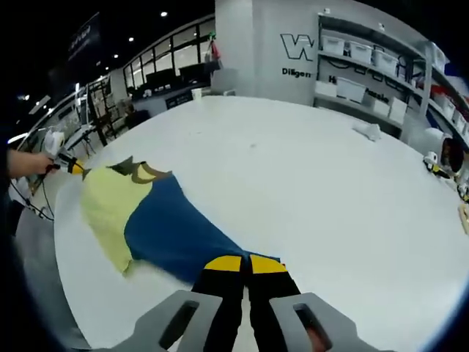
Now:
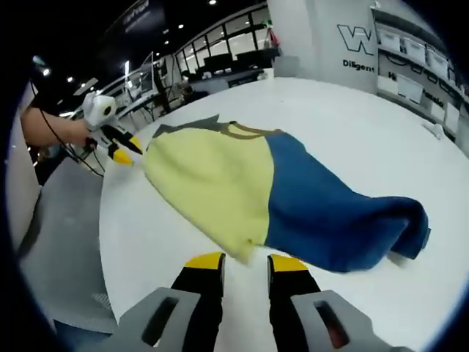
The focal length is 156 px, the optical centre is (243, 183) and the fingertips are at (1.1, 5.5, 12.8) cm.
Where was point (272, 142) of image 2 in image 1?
[154, 188]
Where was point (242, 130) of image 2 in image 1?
[146, 173]
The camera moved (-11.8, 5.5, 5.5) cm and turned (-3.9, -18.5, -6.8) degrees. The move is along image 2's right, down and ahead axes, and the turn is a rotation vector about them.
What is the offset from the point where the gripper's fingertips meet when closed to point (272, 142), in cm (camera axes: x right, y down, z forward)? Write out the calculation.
Match in image 1: (154, 188)
Lens distortion: too large to triangulate
Estimated depth: about 24.9 cm
Right of the camera: about 5.0 cm
Down from the camera: about -6.8 cm
Offset = (right, down, depth) - fingertips = (5.0, -6.8, 24.9) - (1.1, 5.5, 12.8) = (3.9, -12.3, 12.1) cm
If I closed now, would that point be between the fingertips? no
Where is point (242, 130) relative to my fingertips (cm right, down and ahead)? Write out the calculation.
Match in image 1: (146, 173)
Lens distortion: too large to triangulate
Estimated depth: about 31.7 cm
Right of the camera: about -0.2 cm
Down from the camera: about -11.2 cm
Offset = (right, down, depth) - fingertips = (-0.2, -11.2, 31.7) - (1.1, 5.5, 12.8) = (-1.3, -16.7, 18.9) cm
If I closed now, would that point be between the fingertips? no
